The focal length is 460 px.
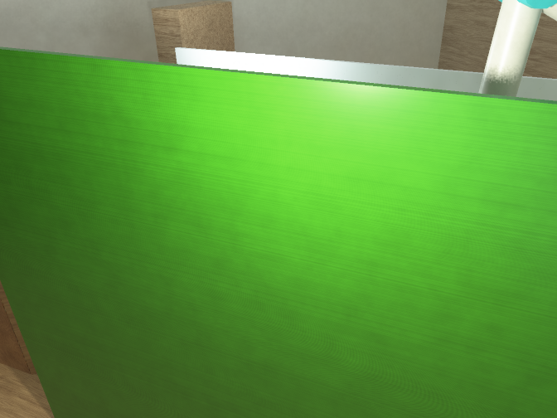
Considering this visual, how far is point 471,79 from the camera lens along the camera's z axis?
1613 mm

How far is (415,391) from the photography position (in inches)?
39.30

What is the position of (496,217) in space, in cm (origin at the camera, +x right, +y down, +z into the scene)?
(36.5, 1.4, 74.7)

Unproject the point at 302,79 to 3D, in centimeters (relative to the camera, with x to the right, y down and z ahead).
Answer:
(4.1, -22.2, 78.3)

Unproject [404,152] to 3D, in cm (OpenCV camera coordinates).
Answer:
(21.4, -9.6, 76.3)

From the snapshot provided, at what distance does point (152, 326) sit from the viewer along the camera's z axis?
1.292 m

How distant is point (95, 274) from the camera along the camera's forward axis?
1.290 m

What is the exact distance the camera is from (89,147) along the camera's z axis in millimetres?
1073

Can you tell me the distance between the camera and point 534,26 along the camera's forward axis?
2.929ft

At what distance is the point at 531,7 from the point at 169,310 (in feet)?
3.555

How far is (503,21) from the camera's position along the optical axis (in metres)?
0.908

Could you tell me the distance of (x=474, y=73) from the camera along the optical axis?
5.250 feet

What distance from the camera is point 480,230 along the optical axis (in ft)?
2.521

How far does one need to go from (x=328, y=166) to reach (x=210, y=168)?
26.1 cm
